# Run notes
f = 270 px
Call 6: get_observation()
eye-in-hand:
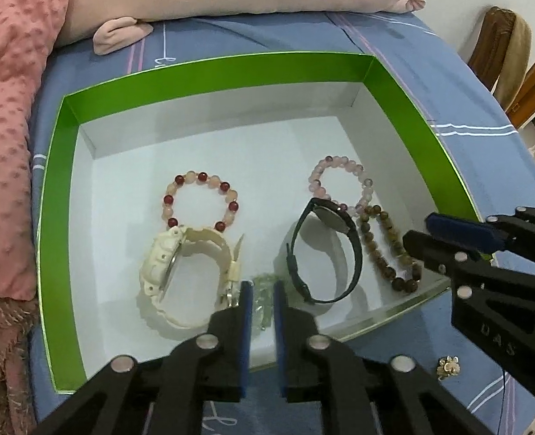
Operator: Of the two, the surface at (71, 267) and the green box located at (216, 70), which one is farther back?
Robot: the green box located at (216, 70)
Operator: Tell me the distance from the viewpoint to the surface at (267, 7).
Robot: around 31.5 cm
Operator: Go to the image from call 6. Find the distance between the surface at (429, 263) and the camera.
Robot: around 13.1 cm
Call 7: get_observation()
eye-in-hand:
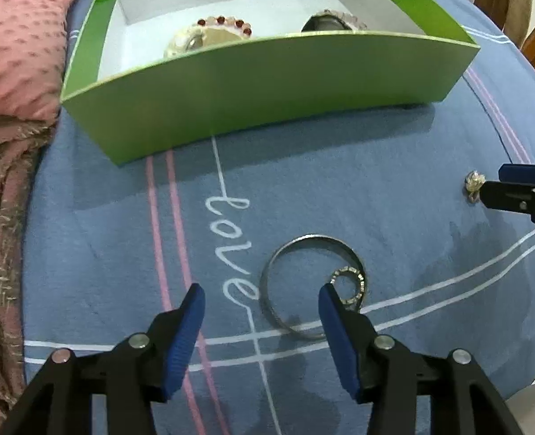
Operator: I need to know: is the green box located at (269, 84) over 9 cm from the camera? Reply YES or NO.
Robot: YES
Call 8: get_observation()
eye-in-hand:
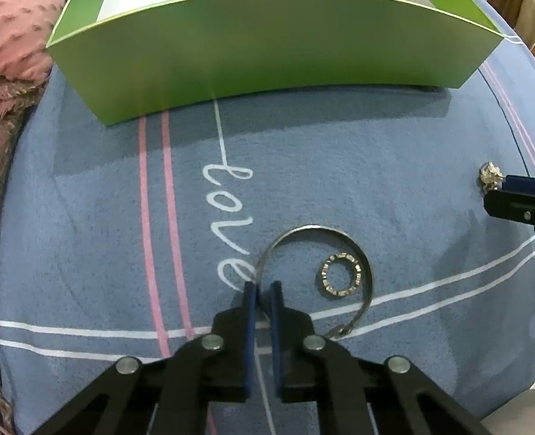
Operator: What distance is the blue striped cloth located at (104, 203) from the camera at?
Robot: around 12.8 cm
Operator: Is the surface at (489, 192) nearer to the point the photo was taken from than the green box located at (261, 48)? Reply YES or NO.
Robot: NO
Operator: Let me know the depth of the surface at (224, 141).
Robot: around 14.4 cm
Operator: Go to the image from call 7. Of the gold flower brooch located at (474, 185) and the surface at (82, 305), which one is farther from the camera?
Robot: the gold flower brooch located at (474, 185)
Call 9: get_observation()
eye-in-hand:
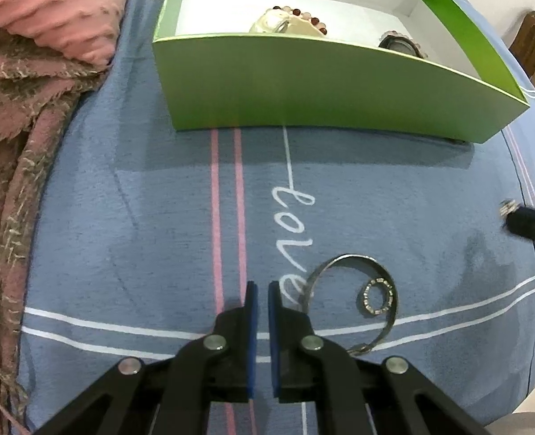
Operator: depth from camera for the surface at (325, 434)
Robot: around 4.7 cm
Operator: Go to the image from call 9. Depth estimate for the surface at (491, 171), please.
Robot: around 20.3 cm
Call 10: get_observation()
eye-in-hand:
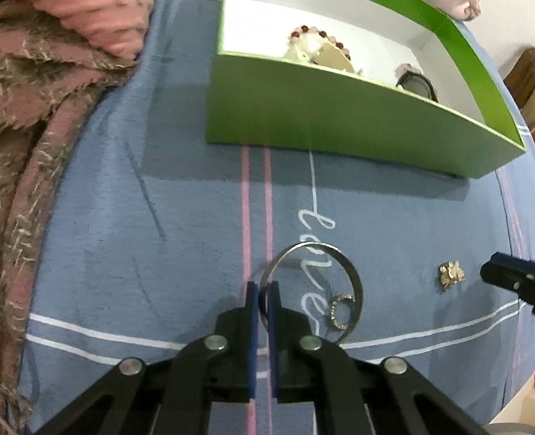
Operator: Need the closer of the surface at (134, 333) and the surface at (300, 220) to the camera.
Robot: the surface at (134, 333)
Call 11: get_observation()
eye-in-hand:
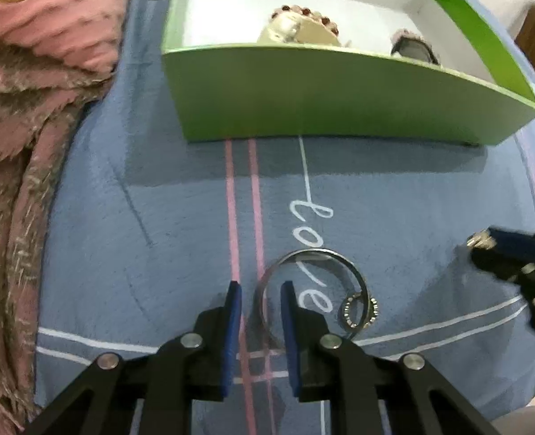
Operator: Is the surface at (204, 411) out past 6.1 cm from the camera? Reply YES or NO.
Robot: YES
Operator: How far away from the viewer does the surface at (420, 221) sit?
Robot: around 16.3 cm
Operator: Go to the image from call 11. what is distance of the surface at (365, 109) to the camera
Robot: around 13.8 cm
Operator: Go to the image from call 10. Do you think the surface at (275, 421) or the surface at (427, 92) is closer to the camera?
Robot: the surface at (275, 421)
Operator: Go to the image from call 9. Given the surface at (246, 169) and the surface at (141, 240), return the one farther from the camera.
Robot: the surface at (246, 169)
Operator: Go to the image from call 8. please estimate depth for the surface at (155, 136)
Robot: around 14.0 cm
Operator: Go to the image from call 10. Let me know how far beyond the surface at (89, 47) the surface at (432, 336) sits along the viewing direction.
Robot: around 4.5 cm
